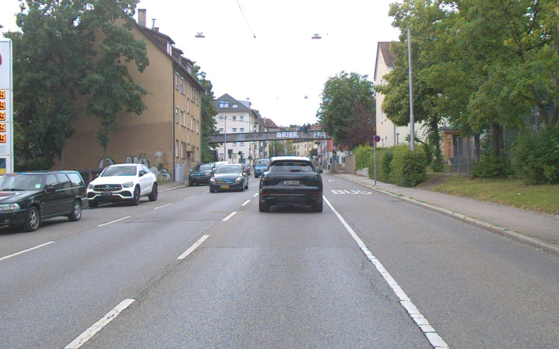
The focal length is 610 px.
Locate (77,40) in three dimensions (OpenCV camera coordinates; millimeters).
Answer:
(-15547, -9881, 47915)

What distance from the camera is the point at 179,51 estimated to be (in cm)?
5919

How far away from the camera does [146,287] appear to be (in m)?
7.82

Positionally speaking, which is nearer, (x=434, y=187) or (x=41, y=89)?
(x=434, y=187)

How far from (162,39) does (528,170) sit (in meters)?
38.5

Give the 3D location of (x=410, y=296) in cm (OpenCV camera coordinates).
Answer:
(153, 136, 710)

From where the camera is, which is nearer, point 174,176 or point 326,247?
point 326,247

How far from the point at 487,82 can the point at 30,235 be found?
18095mm

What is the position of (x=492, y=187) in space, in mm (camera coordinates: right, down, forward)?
(8381, 487, 23709)

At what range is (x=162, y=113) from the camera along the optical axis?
52237mm

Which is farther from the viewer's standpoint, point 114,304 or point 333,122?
point 333,122

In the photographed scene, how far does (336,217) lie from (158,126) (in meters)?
37.6

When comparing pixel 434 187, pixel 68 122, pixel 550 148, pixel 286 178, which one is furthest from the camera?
pixel 68 122

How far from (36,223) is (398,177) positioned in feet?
77.9

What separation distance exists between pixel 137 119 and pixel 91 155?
4818 mm

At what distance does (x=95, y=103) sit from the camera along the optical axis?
46.7m

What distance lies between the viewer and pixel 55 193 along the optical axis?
1634 cm

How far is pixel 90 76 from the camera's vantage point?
154 ft

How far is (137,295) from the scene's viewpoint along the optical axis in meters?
7.27

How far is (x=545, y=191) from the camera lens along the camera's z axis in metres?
19.6

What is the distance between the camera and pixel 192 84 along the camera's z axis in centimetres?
6213

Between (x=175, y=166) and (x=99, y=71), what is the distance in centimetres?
951

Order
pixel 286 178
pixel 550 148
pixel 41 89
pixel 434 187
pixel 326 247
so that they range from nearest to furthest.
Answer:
pixel 326 247 < pixel 286 178 < pixel 550 148 < pixel 434 187 < pixel 41 89
